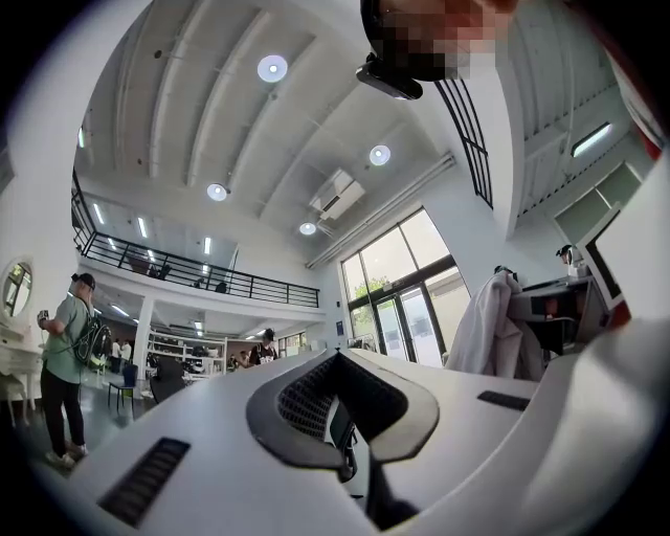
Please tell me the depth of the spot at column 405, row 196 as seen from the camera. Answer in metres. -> About 4.18 m.
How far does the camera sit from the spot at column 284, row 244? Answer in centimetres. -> About 629 cm.
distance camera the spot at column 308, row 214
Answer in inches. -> About 238 in.
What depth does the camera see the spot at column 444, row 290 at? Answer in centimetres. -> About 346 cm.
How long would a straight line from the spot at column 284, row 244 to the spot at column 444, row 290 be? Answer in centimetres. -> About 578 cm.
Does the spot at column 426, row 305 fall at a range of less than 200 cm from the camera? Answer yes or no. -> No.
